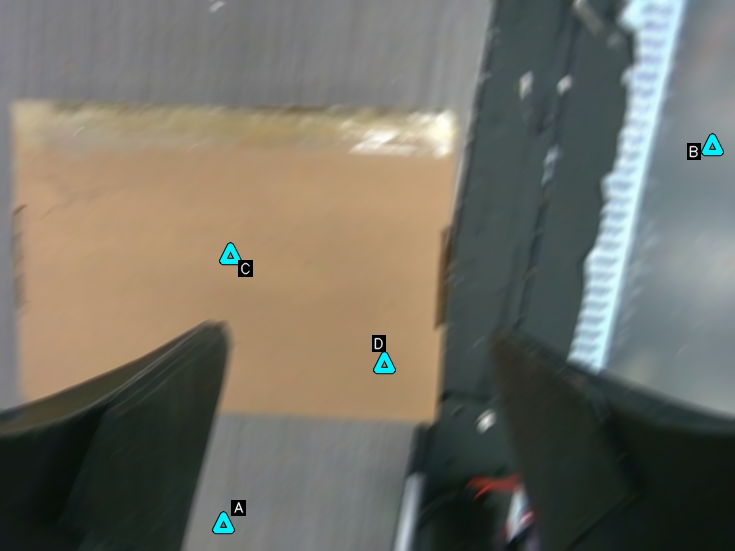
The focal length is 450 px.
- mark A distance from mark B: 46.2cm
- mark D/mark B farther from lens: mark B
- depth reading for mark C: 26.9cm
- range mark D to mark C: 11.3cm
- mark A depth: 35.2cm
